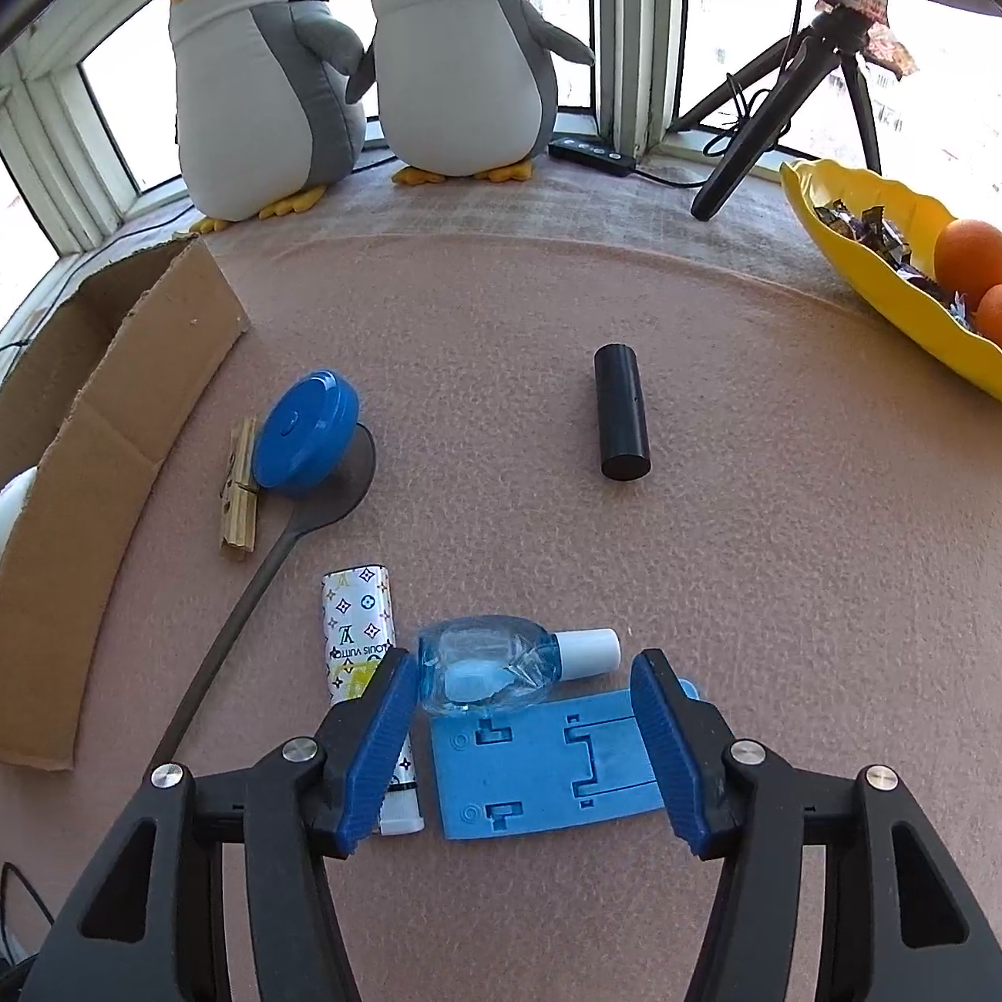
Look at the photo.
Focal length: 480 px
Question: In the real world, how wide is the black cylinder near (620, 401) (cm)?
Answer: Roughly 1.6 cm

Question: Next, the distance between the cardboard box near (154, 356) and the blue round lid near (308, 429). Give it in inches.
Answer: Roughly 3.8 in

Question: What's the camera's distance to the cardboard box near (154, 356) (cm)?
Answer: Roughly 15.1 cm

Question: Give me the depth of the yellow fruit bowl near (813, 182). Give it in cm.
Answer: Roughly 19.4 cm

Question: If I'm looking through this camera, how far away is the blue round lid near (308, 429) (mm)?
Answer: Roughly 148 mm

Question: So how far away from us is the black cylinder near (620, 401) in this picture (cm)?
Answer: Roughly 15.6 cm

